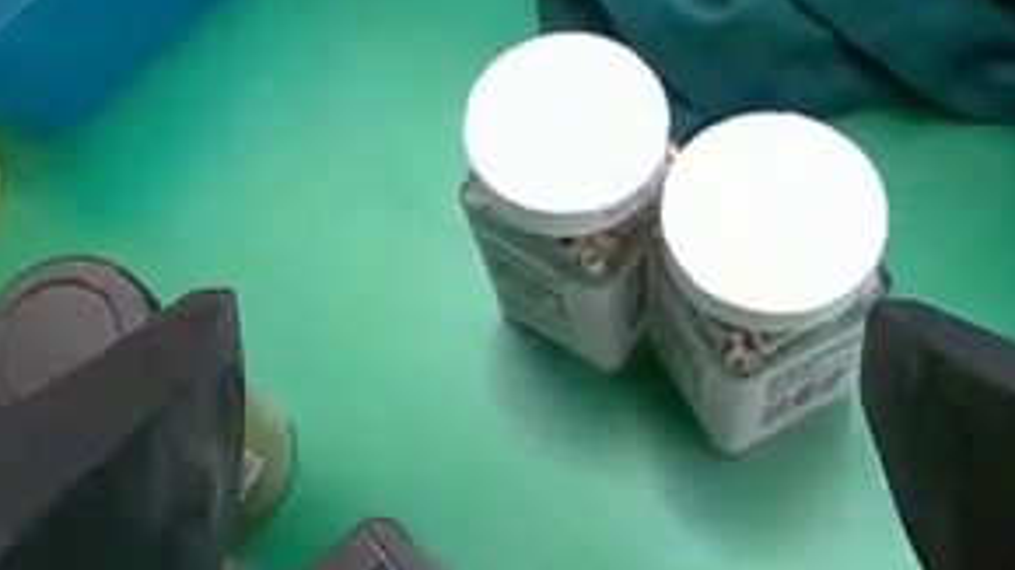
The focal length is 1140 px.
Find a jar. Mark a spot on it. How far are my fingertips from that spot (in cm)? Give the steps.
Where the fingertips would meet: pixel (558, 341), depth ≈ 10.9 cm
Jar: pixel (568, 99), depth ≈ 25.3 cm
Forward = object depth - fingertip depth = 25.3 - 10.9 = 14.4 cm
Right of the fingertips ≈ 1.6 cm
Down from the fingertips ≈ -2.9 cm
Distance = √(forward² + right² + down²) = √(14.4² + 1.6² + (-2.9)²) = 14.8 cm
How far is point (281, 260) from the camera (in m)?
0.369
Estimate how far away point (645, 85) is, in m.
0.251
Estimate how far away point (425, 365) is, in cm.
34.3
